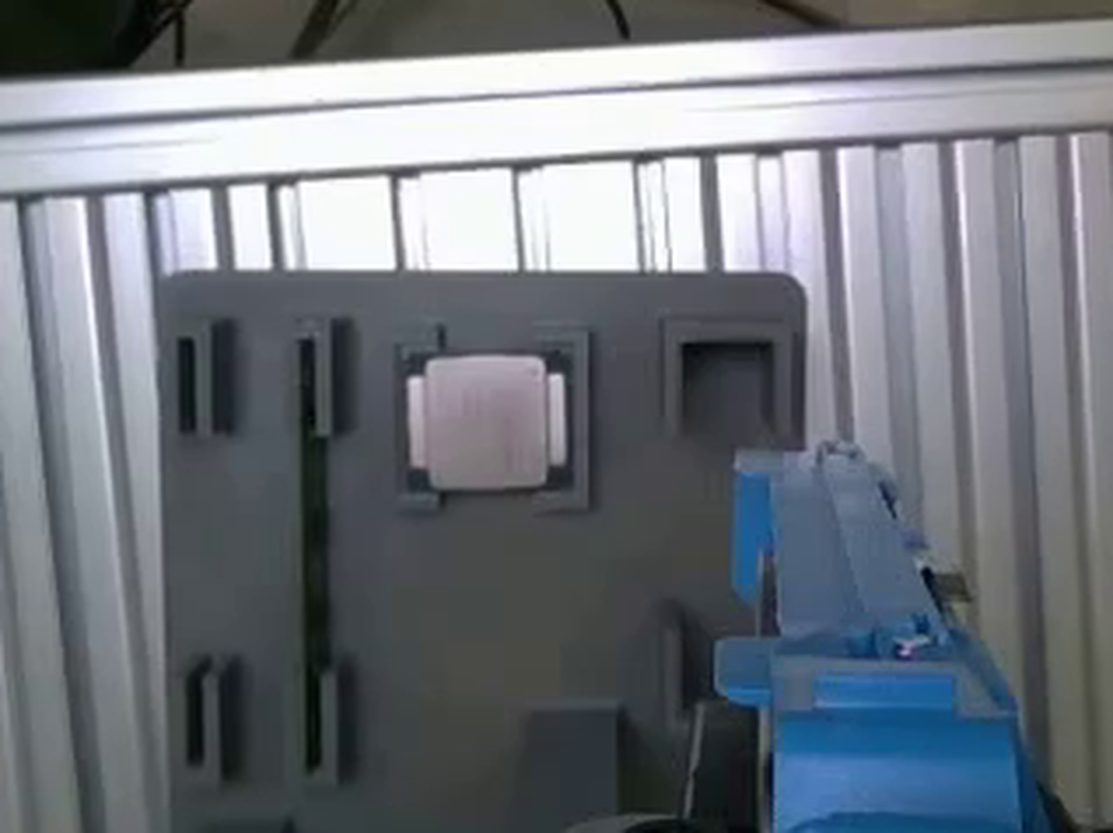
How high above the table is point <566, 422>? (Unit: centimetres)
1.9
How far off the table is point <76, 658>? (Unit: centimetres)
0.0
